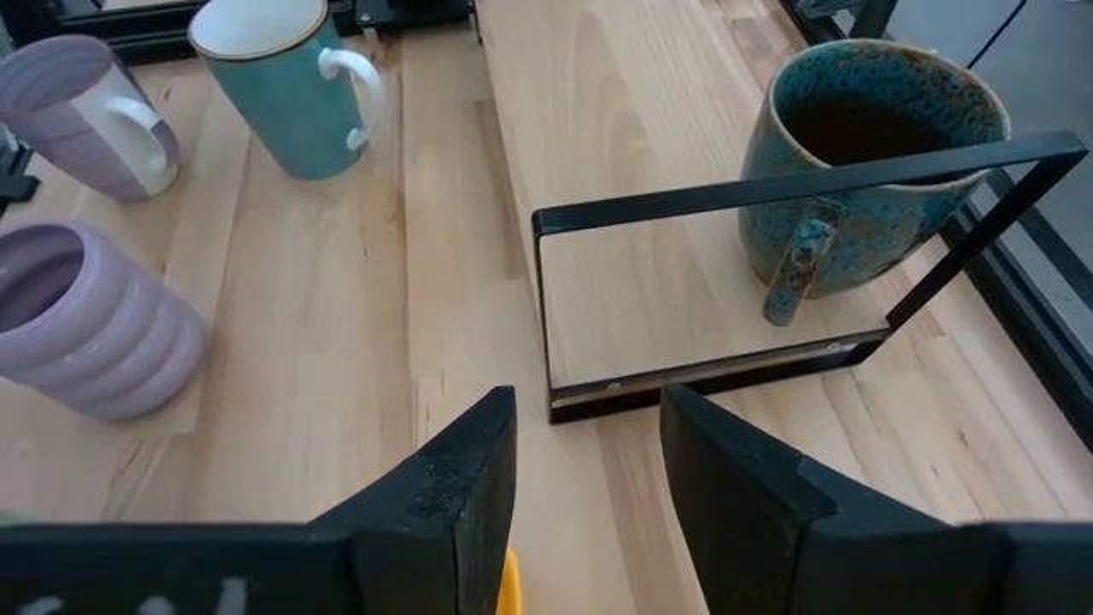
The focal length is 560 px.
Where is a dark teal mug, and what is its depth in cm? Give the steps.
Position in the image: (267, 43)
Endpoints: (241, 112), (339, 40)
Apparent span = √((339 − 241)² + (112 − 40)²) = 122 px
Physical span ≈ 8.7 cm
Distance from the camera = focal length × physical span / apparent span = 560 × 8.7 / 122 = 39.9 cm
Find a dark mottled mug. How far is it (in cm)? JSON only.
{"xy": [825, 241], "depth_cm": 22.4}
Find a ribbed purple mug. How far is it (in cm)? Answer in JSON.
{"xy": [99, 332], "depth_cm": 29.5}
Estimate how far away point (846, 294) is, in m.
0.327
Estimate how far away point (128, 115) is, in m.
0.392
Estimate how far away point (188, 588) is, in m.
0.035
